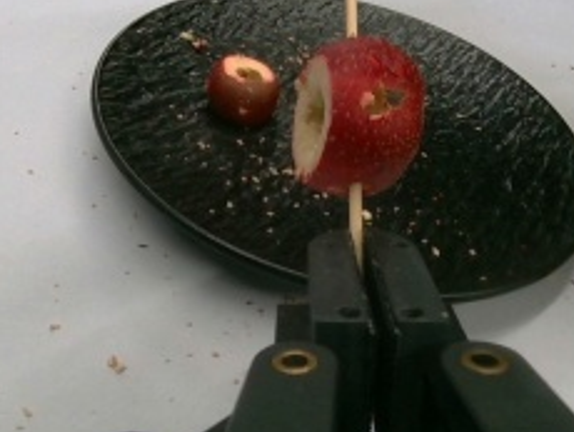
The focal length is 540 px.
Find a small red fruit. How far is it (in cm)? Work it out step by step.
Position in the image: (358, 108)
Edge pixels: (358, 38), (358, 181)
Size in pixels = 181 - 38 = 143 px
Physical size: about 2.3 cm
Distance = focal length * physical size / size in pixels = 540 * 2.3 / 143 = 8.7 cm
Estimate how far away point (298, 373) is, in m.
0.068
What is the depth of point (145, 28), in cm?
23.9
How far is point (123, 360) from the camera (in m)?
0.154
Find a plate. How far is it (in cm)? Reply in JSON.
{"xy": [490, 201], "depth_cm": 21.9}
